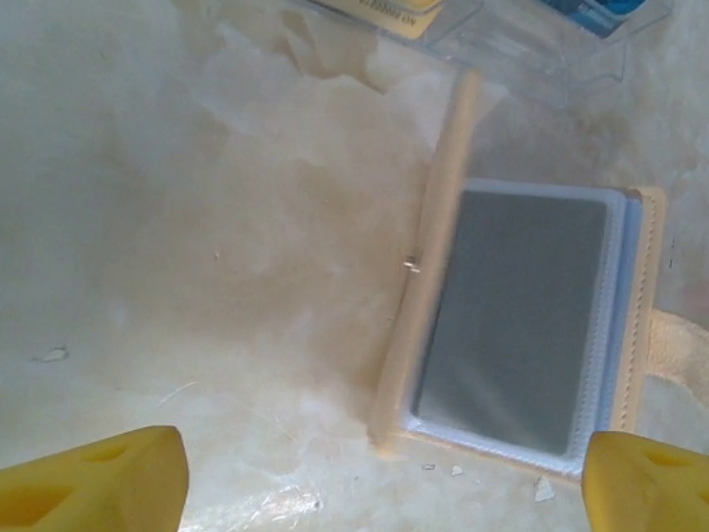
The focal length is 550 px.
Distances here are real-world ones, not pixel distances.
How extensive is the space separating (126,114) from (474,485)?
0.619 feet

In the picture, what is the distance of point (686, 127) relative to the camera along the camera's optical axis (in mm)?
357

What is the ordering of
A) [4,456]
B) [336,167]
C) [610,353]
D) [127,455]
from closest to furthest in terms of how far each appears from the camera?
[127,455] < [4,456] < [610,353] < [336,167]

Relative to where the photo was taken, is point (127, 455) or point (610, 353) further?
point (610, 353)

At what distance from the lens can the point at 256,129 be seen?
16.8cm

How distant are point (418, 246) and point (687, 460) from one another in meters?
0.137

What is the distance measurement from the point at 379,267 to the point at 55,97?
110 mm

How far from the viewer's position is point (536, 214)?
0.188 m

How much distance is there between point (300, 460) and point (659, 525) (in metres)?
0.124

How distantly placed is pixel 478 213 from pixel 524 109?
0.076 m

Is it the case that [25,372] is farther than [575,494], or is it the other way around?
[575,494]

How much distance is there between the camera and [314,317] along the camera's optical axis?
17.9 cm

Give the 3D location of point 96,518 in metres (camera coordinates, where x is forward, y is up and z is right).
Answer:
(0.069, -0.031, -0.032)

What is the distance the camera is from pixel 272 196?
0.561 feet

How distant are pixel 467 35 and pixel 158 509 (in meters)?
0.209

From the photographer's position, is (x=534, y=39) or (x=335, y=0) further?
(x=534, y=39)

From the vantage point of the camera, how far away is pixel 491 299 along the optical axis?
0.619 feet

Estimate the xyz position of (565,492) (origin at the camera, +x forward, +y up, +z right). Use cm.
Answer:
(26.2, -11.1, 10.4)

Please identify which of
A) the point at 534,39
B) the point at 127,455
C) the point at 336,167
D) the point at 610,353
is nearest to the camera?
the point at 127,455

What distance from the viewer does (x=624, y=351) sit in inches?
6.41

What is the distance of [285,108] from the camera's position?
0.174 metres

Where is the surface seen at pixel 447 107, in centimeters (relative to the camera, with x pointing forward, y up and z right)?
(21.7, 6.4, 3.8)

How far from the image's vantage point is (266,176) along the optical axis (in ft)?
0.556
